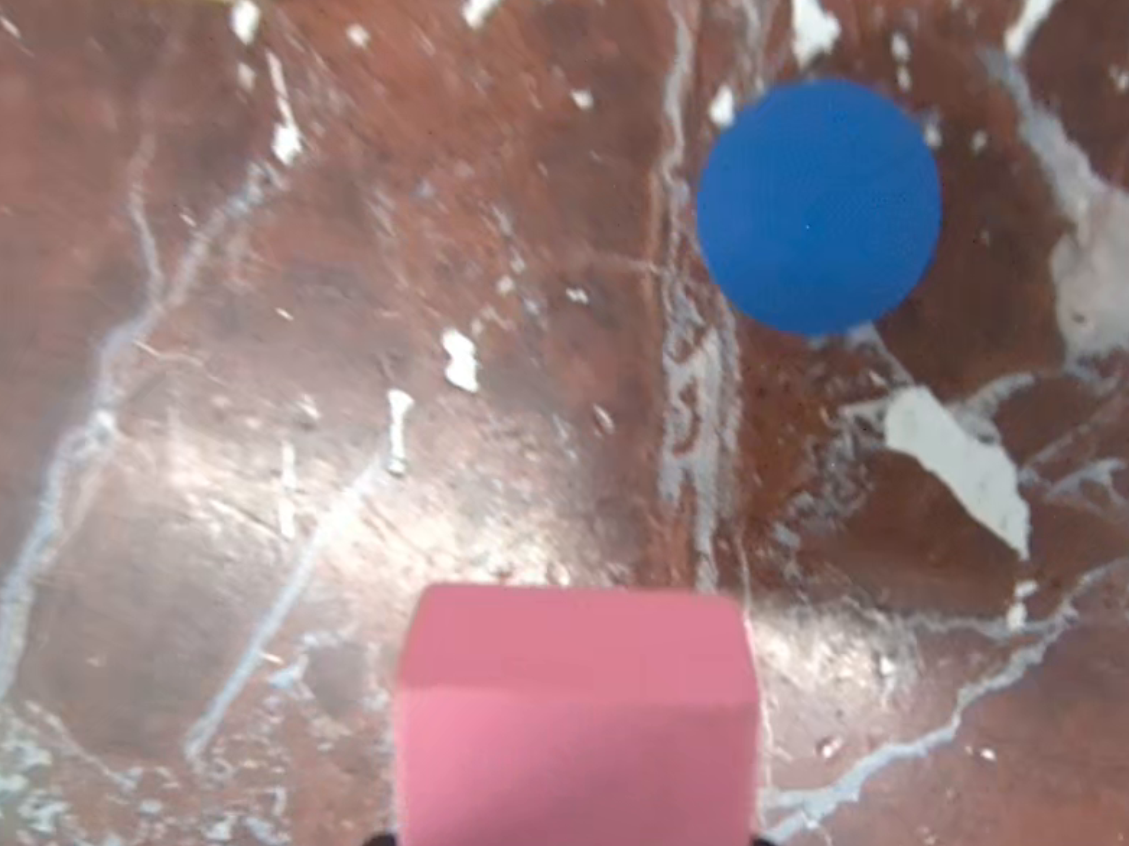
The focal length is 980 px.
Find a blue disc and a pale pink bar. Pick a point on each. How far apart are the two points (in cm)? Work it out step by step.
Blue disc: at (819, 184), depth ~ 12.2 cm
Pale pink bar: at (579, 700), depth ~ 7.6 cm
Offset in the image plane ~ 5.4 cm
Depth offset = 12.2 - 7.6 = 4.6 cm
Total distance = sqrt(offset in the image plane**2 + depth offset**2) = sqrt(5.4**2 + 4.6**2) = 7.1 cm
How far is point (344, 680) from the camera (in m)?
0.161
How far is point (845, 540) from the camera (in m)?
0.143
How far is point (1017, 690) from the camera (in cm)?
14.2
